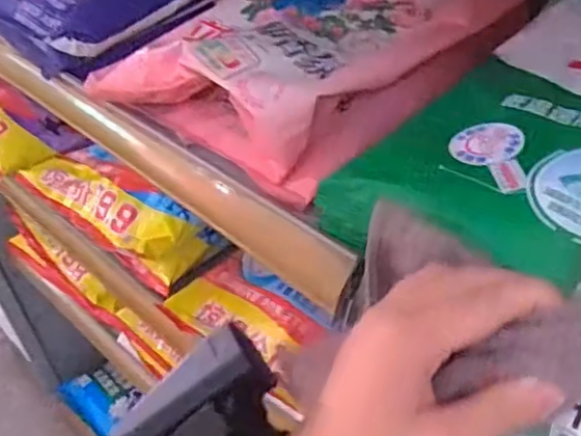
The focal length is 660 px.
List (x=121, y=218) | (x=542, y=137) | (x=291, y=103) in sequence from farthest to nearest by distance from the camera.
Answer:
(x=121, y=218), (x=291, y=103), (x=542, y=137)

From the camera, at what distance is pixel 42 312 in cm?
149.1

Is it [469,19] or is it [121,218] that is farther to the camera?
[121,218]

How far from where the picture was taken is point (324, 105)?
465mm

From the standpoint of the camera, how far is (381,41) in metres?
0.48

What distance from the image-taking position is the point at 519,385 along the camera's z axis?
0.822ft

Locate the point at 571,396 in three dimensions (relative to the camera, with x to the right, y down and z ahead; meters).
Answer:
(0.106, 0.067, 0.248)

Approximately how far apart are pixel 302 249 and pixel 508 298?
184 mm

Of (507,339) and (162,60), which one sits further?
(162,60)

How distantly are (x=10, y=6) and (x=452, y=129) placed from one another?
44.4cm

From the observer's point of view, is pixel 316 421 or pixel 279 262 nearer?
pixel 316 421

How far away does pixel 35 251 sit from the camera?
1205 mm

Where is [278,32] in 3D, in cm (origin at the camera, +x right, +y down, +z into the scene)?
(-0.9, -13.5, 47.9)

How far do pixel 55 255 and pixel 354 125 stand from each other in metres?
0.81

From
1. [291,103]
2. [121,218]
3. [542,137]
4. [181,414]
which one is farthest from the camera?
[121,218]

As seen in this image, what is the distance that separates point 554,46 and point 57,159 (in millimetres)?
698

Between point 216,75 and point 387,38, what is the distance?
0.13 meters

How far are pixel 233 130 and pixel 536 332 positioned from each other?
12.34 inches

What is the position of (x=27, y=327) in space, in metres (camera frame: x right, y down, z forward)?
(-0.586, 0.243, 1.501)

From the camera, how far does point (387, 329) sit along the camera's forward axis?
25.3 centimetres

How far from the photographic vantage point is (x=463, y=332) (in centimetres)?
25.1

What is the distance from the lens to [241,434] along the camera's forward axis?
269 millimetres

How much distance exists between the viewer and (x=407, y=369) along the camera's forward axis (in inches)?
9.66
